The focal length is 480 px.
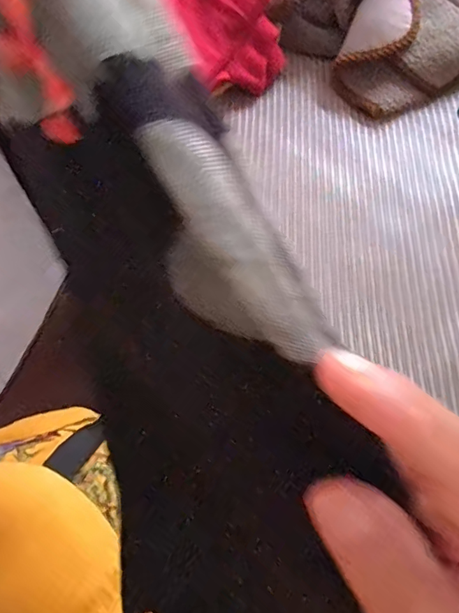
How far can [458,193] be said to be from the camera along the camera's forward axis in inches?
22.51

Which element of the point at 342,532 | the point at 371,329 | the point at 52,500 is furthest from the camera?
the point at 371,329

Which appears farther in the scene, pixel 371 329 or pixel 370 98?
pixel 370 98

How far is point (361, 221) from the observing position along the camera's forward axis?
22.06 inches

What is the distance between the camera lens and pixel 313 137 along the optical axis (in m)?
0.609

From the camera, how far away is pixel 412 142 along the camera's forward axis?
60.5 centimetres

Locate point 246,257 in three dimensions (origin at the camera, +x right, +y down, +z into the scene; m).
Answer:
(0.005, -0.013, 0.123)

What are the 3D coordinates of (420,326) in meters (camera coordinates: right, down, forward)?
(0.210, 0.019, 0.528)

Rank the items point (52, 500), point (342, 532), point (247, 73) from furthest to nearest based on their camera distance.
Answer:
point (247, 73)
point (52, 500)
point (342, 532)

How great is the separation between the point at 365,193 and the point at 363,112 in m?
0.137

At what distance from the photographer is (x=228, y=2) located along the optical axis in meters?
0.555

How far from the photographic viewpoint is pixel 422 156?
59.8cm

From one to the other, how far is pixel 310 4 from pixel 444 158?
0.277m

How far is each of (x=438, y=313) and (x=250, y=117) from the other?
13.65 inches

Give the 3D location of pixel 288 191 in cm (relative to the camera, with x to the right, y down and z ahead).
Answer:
(7.5, -14.6, 58.0)

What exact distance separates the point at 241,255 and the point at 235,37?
53.9 cm

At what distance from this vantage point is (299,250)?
55.4 cm

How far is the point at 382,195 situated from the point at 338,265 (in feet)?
0.369

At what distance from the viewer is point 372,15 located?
0.568 m

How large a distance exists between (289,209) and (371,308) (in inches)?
5.95

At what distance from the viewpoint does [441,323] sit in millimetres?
526

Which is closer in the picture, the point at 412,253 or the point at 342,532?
the point at 342,532
